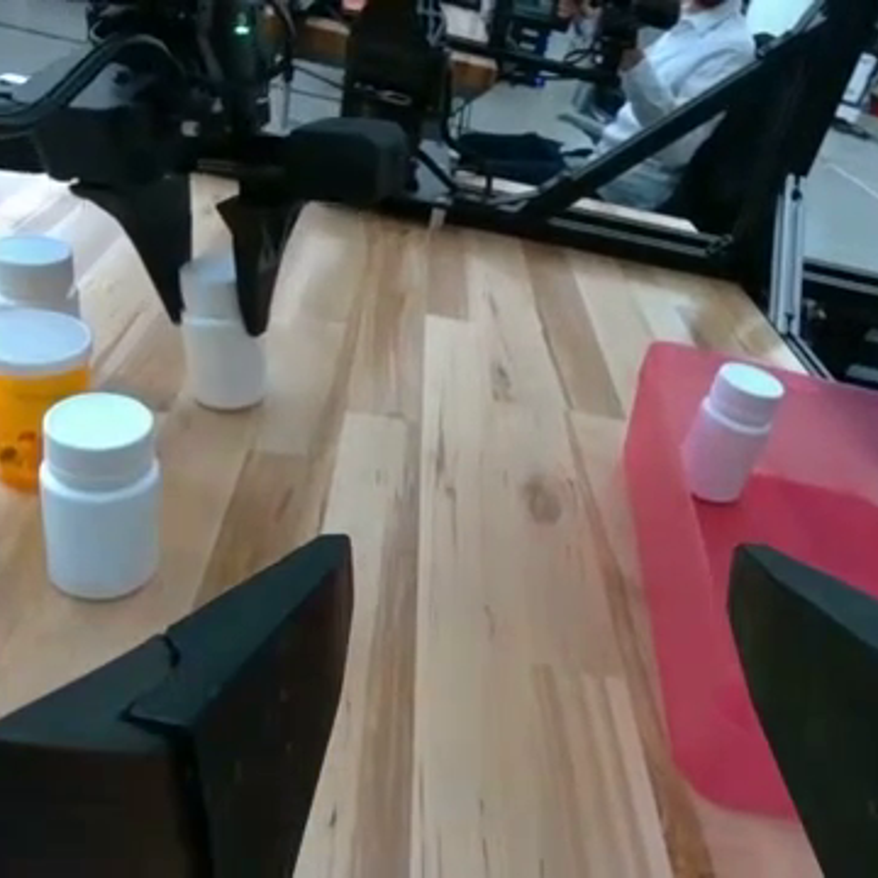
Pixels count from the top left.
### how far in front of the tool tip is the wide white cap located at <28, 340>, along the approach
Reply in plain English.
The axial distance from the jaws to the wide white cap located at <28, 340> is 21.4 cm.

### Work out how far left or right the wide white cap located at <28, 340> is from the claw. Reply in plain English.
The horizontal offset in the image from the tool tip to the wide white cap located at <28, 340> is 19.3 cm left.

